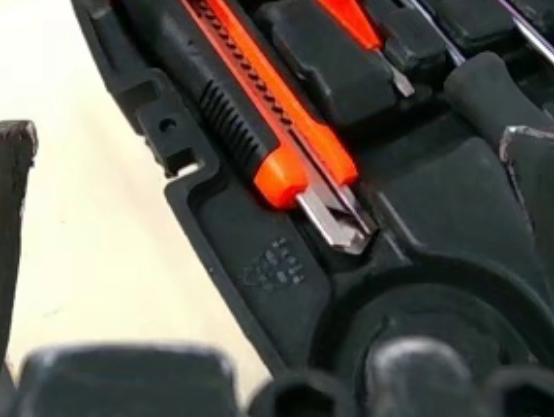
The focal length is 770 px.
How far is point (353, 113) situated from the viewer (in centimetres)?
22.3

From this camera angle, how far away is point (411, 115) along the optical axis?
0.23 m

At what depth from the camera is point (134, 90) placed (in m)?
0.22

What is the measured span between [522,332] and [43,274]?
0.13 m

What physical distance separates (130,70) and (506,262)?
0.12 m

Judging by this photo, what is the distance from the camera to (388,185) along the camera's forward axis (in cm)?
20.8

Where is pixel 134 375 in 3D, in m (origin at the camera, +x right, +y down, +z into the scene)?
(-0.009, 0.011, 0.051)

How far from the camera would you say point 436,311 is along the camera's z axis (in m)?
0.19

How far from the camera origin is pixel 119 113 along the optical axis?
245mm

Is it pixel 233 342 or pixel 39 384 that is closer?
pixel 39 384

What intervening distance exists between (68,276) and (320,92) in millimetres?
89

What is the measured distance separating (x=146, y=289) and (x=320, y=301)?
0.05 m

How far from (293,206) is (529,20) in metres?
0.10

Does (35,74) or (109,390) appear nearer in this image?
(109,390)

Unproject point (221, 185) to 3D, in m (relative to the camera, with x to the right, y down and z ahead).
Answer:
(-0.014, -0.007, 0.206)

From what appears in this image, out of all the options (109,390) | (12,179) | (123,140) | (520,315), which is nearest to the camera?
(109,390)

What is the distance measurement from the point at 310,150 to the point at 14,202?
12.9cm

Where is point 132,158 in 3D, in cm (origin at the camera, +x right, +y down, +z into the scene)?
(-4.4, -1.6, 23.6)

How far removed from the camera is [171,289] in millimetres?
214

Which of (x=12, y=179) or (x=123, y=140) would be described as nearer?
(x=12, y=179)

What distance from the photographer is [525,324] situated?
7.50 inches

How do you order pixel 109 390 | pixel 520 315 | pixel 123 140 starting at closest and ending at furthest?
pixel 109 390 → pixel 520 315 → pixel 123 140

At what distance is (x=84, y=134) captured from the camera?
0.24 m
